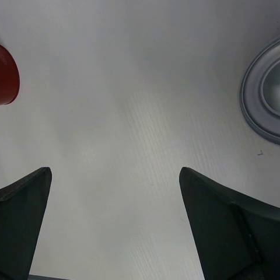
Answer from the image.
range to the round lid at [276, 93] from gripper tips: 15.2 cm.
